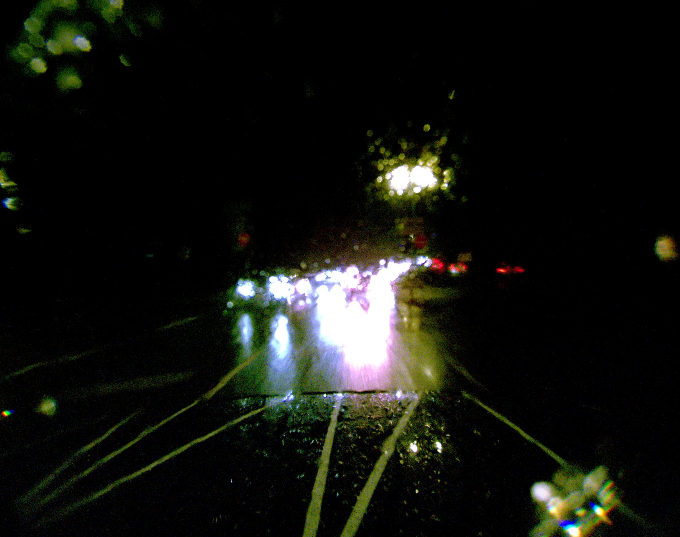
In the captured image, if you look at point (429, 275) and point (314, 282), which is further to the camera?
point (314, 282)

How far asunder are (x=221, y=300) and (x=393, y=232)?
1021 centimetres

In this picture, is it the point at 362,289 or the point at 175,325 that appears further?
the point at 362,289

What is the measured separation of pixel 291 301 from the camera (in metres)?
10.00

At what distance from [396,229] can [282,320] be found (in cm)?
840

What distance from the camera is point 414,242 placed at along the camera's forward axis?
13.0 metres

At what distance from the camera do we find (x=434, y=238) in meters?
12.7

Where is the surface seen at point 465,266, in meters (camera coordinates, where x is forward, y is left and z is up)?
(32.17, -16.70, 0.58)

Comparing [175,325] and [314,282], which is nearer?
[175,325]

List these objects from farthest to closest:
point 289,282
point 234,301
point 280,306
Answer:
point 234,301
point 289,282
point 280,306

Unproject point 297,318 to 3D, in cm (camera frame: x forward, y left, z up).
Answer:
(791, 144, -157)

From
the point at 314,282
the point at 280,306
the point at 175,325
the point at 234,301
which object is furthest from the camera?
the point at 314,282

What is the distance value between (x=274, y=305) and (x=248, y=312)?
98 cm

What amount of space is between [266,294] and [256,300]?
456 mm

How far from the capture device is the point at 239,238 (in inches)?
554

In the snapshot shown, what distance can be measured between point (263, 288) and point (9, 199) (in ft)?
99.2

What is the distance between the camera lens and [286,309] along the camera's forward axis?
376 inches

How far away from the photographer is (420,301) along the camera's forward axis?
10.5 metres

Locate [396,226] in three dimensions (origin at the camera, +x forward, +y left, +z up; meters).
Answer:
(13.17, -3.04, 2.48)

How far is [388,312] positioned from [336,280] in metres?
12.2

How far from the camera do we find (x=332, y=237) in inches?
2266

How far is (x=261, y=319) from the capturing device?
29.5 feet

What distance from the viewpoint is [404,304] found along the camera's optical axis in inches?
397
